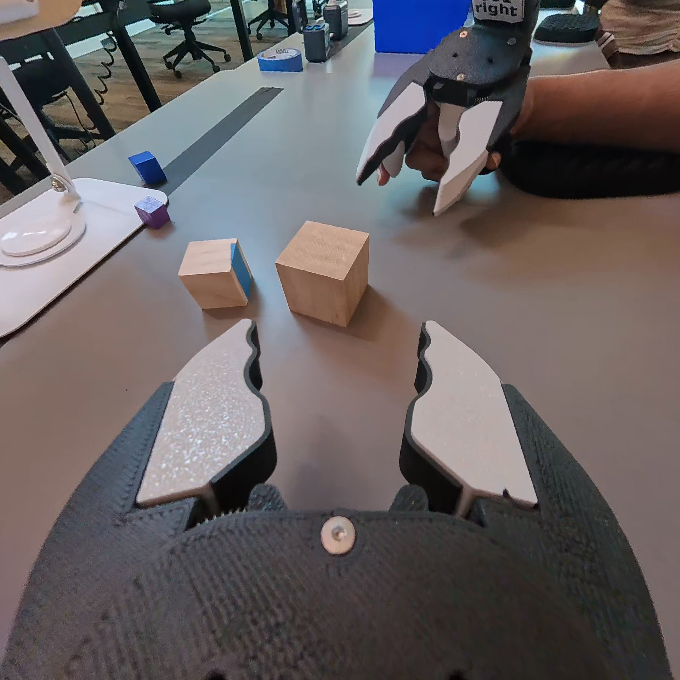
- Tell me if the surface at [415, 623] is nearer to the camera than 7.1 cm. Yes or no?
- Yes
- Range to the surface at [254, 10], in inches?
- About 156.1 in.
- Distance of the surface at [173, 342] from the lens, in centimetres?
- That's 22.2 cm.
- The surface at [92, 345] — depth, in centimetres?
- Estimated at 22.4 cm.
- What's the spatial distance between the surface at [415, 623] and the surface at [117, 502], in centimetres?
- ~5.9 cm
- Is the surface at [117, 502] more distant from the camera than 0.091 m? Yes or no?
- No
